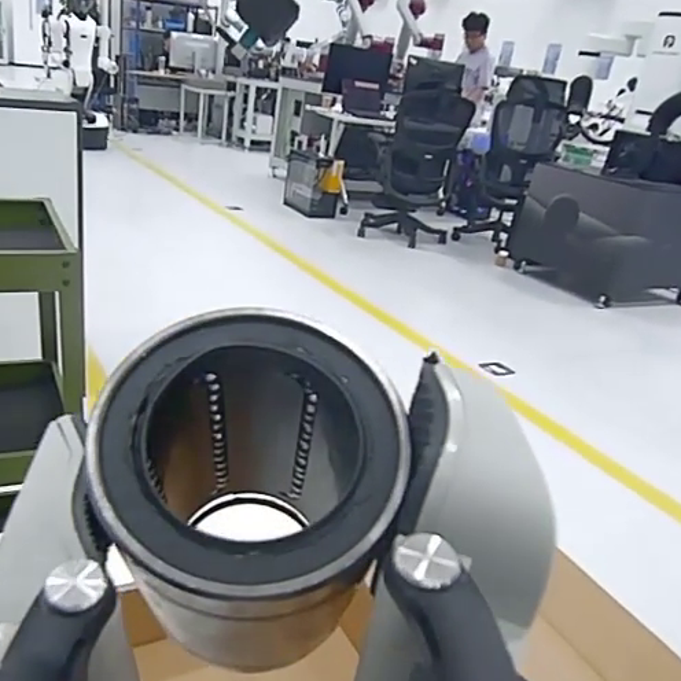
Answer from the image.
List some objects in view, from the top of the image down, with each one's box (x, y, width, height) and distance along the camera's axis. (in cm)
black office chair: [452, 74, 116, 177]; 404.1 cm
black office chair: [564, 74, 29, 66]; 389.6 cm
black office chair: [357, 89, 118, 160]; 392.2 cm

